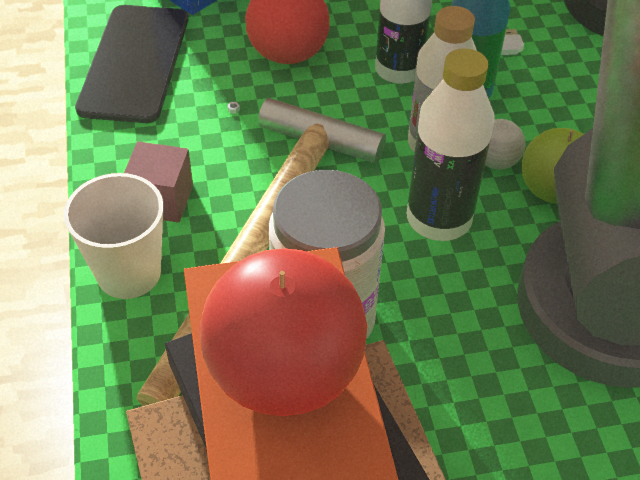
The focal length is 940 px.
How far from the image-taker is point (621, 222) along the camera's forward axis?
59.2 centimetres

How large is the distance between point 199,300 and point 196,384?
58 mm

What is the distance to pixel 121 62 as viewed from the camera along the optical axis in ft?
2.885

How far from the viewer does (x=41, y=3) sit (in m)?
2.411

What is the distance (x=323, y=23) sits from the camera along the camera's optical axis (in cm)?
85.8

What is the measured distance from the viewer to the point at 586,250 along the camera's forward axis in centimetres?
61.0

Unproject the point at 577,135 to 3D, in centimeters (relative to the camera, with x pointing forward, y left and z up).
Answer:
(75.8, -20.8, 8.4)

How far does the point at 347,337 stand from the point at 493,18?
446 millimetres

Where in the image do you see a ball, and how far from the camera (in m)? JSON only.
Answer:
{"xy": [505, 145], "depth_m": 0.779}

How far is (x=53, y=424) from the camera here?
166.0cm

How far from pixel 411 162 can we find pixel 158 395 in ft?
1.020

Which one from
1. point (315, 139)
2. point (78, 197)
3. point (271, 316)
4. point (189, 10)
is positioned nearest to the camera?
point (271, 316)

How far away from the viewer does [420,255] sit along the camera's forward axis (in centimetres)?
75.1

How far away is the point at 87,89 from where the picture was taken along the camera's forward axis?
855 millimetres

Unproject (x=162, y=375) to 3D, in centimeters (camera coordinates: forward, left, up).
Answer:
(64.8, 10.9, -9.4)

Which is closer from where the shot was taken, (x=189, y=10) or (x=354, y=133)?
(x=354, y=133)

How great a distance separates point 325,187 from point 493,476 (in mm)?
225

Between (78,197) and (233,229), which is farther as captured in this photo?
(233,229)

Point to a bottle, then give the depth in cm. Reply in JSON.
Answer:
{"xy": [451, 149], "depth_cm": 68.0}
